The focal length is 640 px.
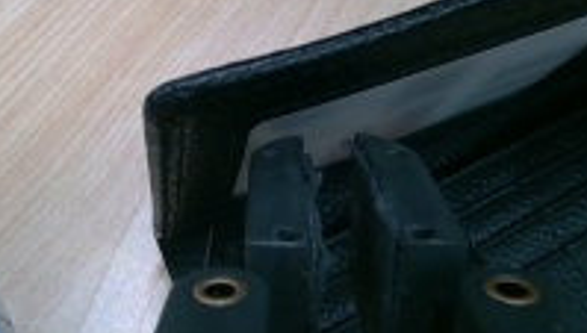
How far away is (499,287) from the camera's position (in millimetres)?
74

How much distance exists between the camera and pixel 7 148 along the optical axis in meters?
0.173

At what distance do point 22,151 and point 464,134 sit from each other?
12.2 centimetres

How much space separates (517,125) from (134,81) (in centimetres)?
11.2

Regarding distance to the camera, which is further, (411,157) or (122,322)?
(122,322)

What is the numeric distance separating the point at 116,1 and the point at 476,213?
0.408 ft

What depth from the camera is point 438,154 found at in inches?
6.98

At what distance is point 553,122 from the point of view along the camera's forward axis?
0.622 feet

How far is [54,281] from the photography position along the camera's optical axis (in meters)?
0.160

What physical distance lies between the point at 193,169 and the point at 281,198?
21 millimetres

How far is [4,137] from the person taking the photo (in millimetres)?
174

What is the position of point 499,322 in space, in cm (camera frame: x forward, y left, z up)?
(6.7, -2.1, -1.6)

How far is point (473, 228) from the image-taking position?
173 mm

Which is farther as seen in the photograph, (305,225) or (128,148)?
(128,148)

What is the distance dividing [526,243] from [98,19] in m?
0.140

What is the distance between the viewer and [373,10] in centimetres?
20.9

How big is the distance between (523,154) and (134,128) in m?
0.111

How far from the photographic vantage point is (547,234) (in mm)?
175

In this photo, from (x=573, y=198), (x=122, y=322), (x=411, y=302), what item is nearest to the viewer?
(x=411, y=302)

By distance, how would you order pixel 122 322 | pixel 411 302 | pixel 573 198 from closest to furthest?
1. pixel 411 302
2. pixel 122 322
3. pixel 573 198

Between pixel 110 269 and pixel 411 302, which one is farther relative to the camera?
pixel 110 269

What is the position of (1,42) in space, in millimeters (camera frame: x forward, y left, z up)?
(185, 87, 37)

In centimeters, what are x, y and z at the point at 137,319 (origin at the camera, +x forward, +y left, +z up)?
(15.9, 3.9, -3.8)
